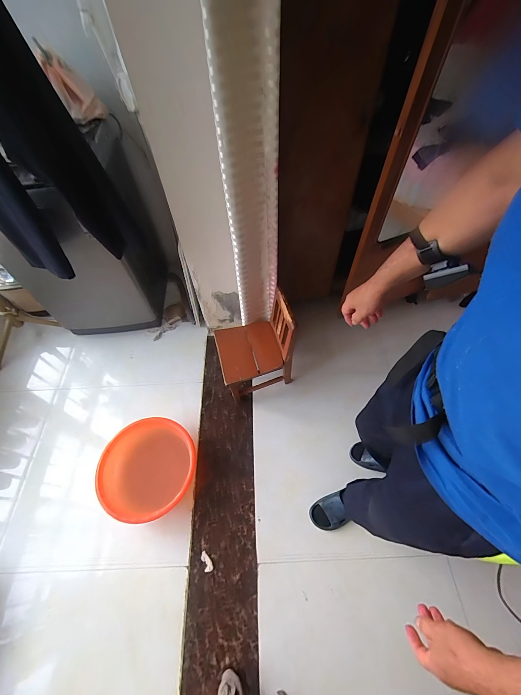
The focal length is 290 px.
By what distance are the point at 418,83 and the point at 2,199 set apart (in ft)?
4.080

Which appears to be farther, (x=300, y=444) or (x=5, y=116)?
(x=300, y=444)

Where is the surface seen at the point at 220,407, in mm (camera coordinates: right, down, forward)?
(-205, 305, 1497)

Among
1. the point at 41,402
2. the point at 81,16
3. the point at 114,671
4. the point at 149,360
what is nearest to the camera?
the point at 81,16

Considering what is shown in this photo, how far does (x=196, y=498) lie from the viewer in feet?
4.240

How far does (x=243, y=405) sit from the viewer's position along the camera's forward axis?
1485 millimetres

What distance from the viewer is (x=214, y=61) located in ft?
2.146

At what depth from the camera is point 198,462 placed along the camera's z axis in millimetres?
1362

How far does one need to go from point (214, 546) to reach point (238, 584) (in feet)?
0.520

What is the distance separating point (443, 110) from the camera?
188.9cm

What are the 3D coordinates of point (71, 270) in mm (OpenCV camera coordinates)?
(-756, -308, 1167)

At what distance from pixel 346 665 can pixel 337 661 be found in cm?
3.2

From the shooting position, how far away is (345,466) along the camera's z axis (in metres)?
1.316

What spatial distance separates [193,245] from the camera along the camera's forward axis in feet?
4.367

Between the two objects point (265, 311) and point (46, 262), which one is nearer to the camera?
point (46, 262)

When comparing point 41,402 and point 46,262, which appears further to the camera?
point 41,402

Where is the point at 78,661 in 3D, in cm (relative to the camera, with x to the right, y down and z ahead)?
(-77.1, 132.7, 123.5)

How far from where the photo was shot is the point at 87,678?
3.944ft

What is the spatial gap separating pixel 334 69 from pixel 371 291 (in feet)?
2.857

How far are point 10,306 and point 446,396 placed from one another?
2.202 m

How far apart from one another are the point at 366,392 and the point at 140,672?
1.481 meters

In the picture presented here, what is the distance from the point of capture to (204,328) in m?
1.836

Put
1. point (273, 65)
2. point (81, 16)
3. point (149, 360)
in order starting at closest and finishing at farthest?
point (273, 65)
point (81, 16)
point (149, 360)
